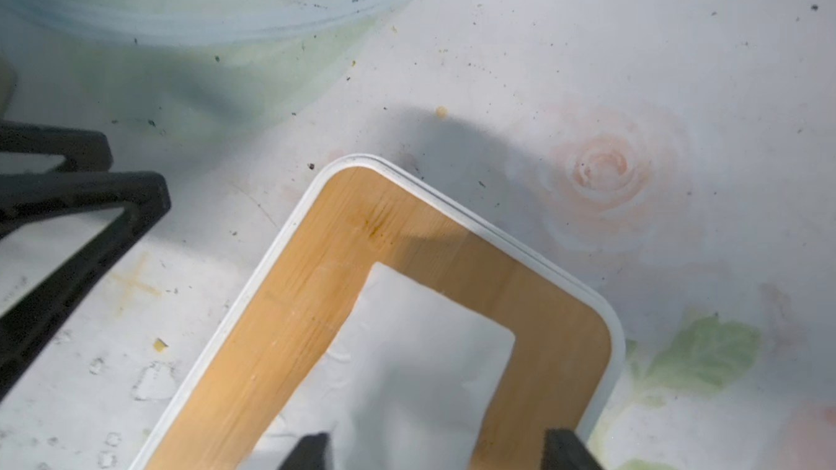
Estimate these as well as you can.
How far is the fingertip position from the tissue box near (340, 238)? Close to 7.7 centimeters.
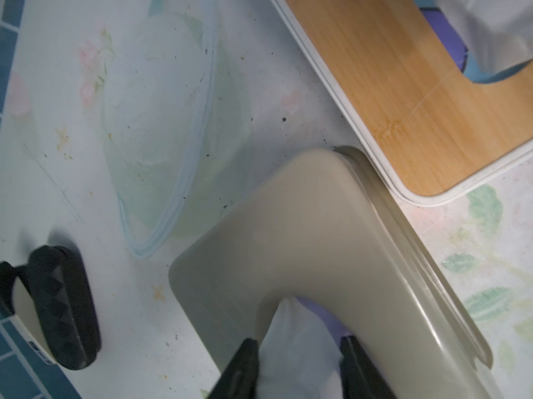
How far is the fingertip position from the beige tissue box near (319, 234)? Close to 4.3 centimeters.
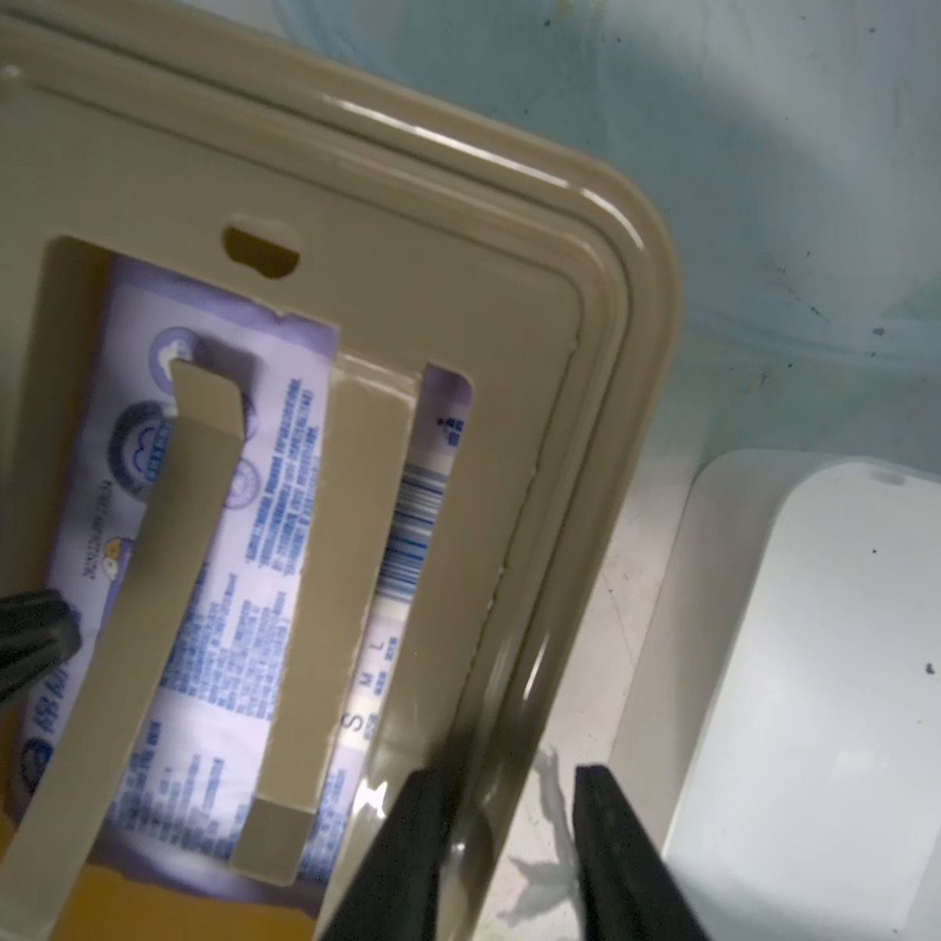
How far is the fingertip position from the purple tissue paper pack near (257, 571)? Close to 6.3 centimeters.
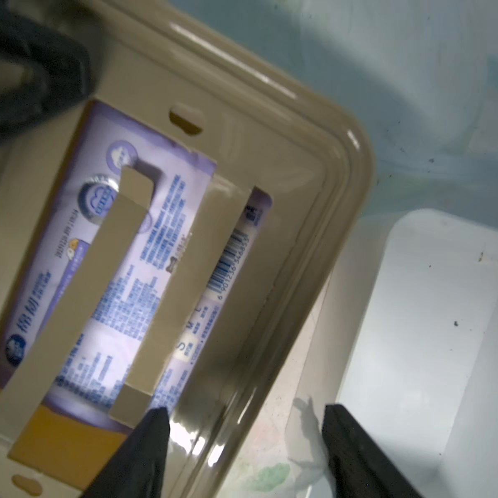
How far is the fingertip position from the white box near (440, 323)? Close to 18.5 centimeters.
